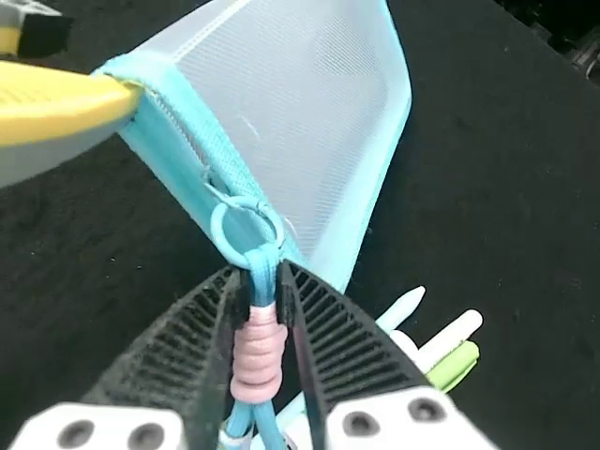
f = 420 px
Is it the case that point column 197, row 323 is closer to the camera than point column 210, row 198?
Yes
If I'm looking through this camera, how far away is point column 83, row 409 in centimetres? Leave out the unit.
7.4
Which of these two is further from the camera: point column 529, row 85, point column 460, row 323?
point column 529, row 85
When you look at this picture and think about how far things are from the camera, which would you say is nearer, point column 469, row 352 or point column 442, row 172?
point column 469, row 352
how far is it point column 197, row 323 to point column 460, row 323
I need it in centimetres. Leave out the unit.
21.1
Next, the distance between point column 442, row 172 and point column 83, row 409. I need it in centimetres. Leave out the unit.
27.6
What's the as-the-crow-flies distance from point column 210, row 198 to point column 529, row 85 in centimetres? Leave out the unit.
31.7
